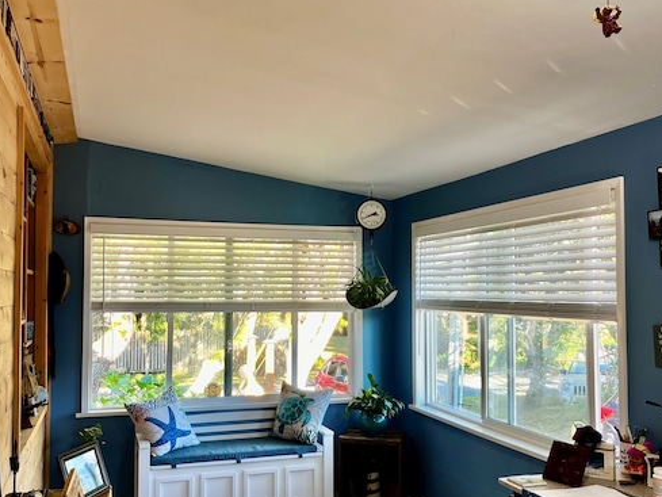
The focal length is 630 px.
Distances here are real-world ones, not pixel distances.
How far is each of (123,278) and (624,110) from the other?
130 inches

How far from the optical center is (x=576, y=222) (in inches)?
126

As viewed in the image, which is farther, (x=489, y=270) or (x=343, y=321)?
(x=343, y=321)

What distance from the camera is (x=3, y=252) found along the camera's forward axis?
230 cm

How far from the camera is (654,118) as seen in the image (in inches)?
110

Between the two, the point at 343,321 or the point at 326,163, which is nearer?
the point at 326,163

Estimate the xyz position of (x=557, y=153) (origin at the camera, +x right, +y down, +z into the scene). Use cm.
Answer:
(119, -50, 336)

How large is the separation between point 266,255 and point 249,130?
53.3 inches

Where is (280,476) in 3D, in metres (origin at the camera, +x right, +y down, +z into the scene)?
(-0.34, 1.54, 4.23)

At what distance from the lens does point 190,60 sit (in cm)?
266

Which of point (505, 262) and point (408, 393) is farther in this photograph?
point (408, 393)

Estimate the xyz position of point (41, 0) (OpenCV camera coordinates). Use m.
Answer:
(-1.02, -0.87, 2.23)

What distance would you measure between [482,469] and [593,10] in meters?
2.81

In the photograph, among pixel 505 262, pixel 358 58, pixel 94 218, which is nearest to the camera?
pixel 358 58

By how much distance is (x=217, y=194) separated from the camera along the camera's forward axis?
4667 mm

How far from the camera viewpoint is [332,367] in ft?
16.2

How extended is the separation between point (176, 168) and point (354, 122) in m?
1.80

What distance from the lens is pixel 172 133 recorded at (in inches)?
154

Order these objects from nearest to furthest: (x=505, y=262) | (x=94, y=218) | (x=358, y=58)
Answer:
(x=358, y=58)
(x=505, y=262)
(x=94, y=218)

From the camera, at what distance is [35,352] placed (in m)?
4.03

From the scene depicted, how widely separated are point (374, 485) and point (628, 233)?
8.48 ft

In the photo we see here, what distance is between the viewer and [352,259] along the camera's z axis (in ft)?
16.4

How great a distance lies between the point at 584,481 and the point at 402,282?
2.44m
